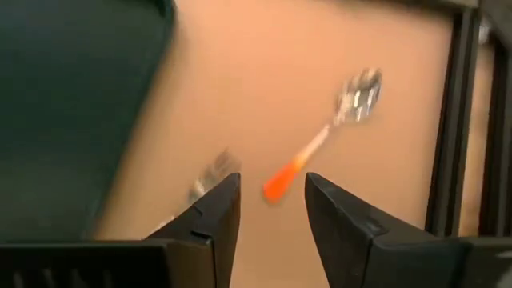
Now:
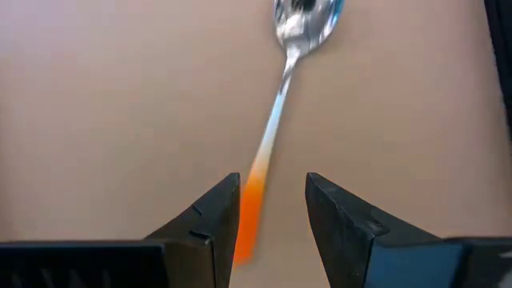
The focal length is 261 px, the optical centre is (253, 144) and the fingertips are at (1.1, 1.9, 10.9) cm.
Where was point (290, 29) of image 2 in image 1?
[346, 101]
